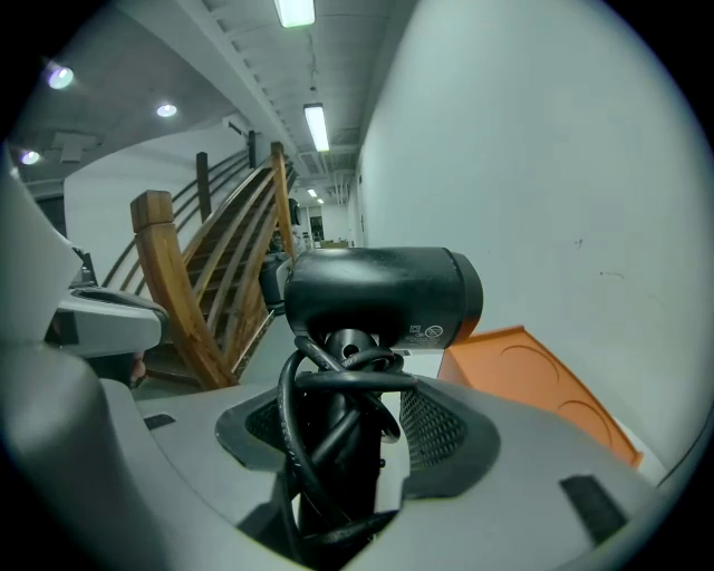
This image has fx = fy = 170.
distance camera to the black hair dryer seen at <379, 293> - 3.9in
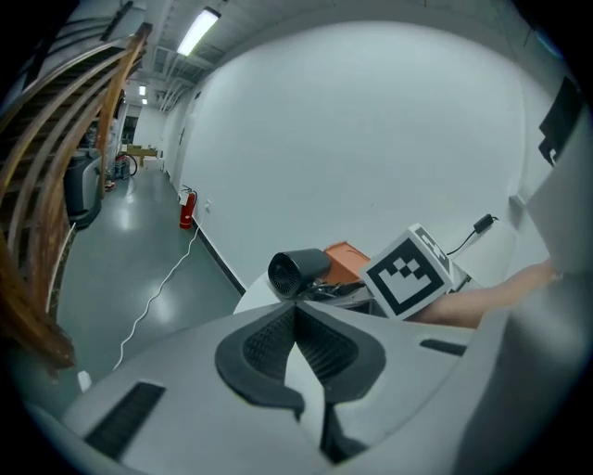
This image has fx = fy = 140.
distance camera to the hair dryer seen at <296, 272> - 8.1in
